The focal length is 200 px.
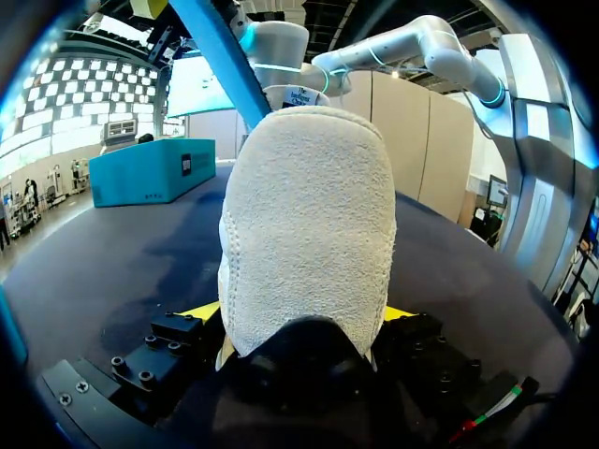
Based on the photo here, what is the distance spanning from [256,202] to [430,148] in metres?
2.658

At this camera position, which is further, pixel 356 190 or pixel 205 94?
pixel 205 94

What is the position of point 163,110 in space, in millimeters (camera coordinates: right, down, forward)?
(-3930, -3461, 4006)

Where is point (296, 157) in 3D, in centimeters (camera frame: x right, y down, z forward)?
(-0.1, -2.3, 6.1)

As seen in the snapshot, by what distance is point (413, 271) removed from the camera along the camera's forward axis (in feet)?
0.615

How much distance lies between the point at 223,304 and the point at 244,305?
12 millimetres

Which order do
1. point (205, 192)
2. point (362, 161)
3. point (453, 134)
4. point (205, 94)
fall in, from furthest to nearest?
point (453, 134) > point (205, 94) > point (205, 192) > point (362, 161)

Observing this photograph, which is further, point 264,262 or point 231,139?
point 231,139

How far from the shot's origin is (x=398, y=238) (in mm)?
264

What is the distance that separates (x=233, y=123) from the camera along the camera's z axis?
2134 millimetres

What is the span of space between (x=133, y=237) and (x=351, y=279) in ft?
0.996

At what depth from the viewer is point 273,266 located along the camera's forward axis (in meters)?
0.063

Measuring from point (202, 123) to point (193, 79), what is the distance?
1104 millimetres

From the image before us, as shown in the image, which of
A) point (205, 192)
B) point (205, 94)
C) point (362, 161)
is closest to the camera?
point (362, 161)

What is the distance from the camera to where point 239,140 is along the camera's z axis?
7.320 feet

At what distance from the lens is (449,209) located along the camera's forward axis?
2209 millimetres

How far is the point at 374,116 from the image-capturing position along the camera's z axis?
1.826m

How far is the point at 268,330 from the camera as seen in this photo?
6.3cm

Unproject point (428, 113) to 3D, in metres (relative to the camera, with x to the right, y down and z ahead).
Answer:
(1.579, -1.401, 1.705)

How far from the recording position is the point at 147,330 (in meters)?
0.097

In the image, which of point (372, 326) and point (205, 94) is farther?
point (205, 94)

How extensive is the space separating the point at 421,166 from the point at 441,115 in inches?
30.41

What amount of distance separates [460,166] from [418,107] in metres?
0.993
